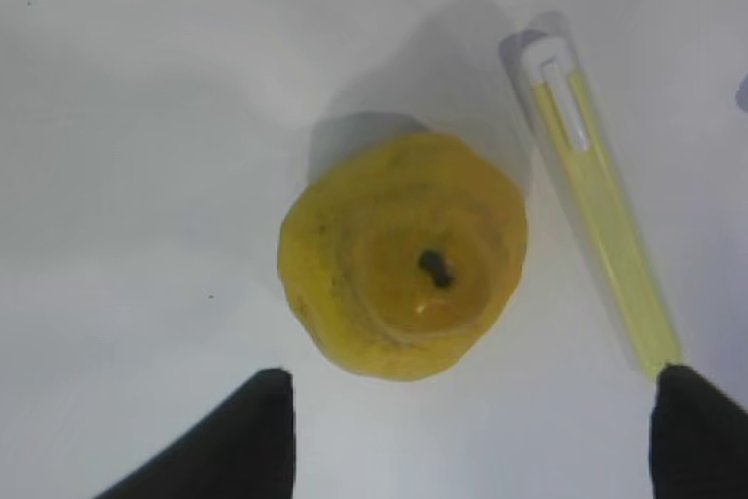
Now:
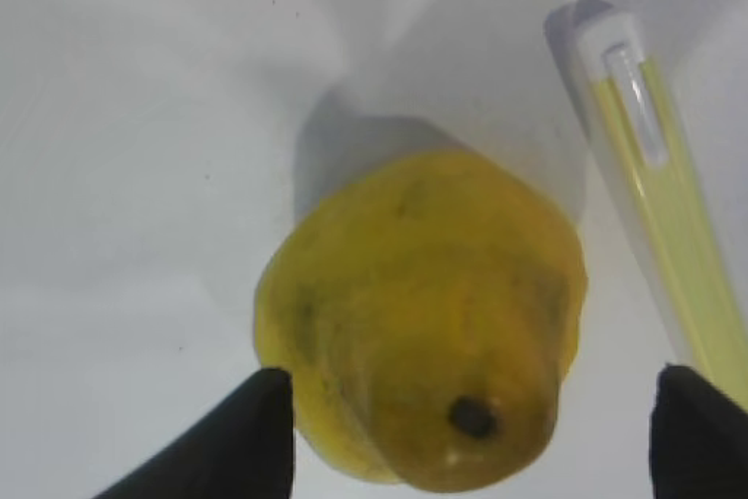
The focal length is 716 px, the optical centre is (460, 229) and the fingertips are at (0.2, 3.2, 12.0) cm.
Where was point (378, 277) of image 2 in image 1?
[373, 201]
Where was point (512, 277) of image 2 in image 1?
[470, 205]
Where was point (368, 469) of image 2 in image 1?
[363, 346]
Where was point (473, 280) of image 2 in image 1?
[441, 202]
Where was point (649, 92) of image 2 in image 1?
[573, 95]
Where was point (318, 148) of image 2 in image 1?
[328, 135]
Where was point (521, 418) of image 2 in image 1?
[469, 278]
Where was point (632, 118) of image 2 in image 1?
[561, 113]
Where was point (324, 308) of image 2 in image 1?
[334, 226]
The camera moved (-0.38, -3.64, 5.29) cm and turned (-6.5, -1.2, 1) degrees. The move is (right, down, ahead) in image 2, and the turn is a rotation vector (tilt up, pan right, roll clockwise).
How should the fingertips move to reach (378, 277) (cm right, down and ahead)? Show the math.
Match in image 1: (373, 201)
Lens distortion: small
Without the rotation = (373, 201) rotated by (6.5, 1.2, -1) degrees = (386, 121)
Shift in y = 121 - 277 = -156 px
Pixels from centre = 121 - 229 = -108 px
Depth = (focal length * move down - pixels from centre * move ahead) / shift = (716 * (-3.64) - (-108) * 5.29) / (-156) = (-2606.24 - (-571.32)) / (-156) = -2034.92 / (-156) = 13.0 cm
Right of the camera = (x - centre x) * depth / focal length = (378 - 460) * 13.0 / 716 = -1.5 cm
Down from the camera = (y - centre y) * depth / focal length = (277 - 229) * 13.0 / 716 = 0.9 cm
From the fingertips = (right, down, depth) - fingertips = (-1.5, 0.9, 13.0) - (0.2, 3.2, 12.0) = (-1.7, -2.3, 1.0) cm
Between the fingers? no
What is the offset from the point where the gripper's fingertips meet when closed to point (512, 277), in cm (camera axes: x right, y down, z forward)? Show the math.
Match in image 1: (470, 205)
Lens distortion: small
Without the rotation = (470, 205) rotated by (6.5, 1.2, -1) degrees = (484, 123)
Shift in y = 123 - 277 = -154 px
Pixels from centre = 123 - 229 = -106 px
Depth = (focal length * move down - pixels from centre * move ahead) / shift = (716 * (-3.64) - (-106) * 5.29) / (-154) = (-2606.24 - (-560.74)) / (-154) = -2045.5 / (-154) = 13.3 cm
Right of the camera = (x - centre x) * depth / focal length = (512 - 460) * 13.3 / 716 = 1.0 cm
Down from the camera = (y - centre y) * depth / focal length = (277 - 229) * 13.3 / 716 = 0.9 cm
From the fingertips = (right, down, depth) - fingertips = (1.0, 0.9, 13.3) - (0.2, 3.2, 12.0) = (0.8, -2.3, 1.3) cm
Between the fingers? no
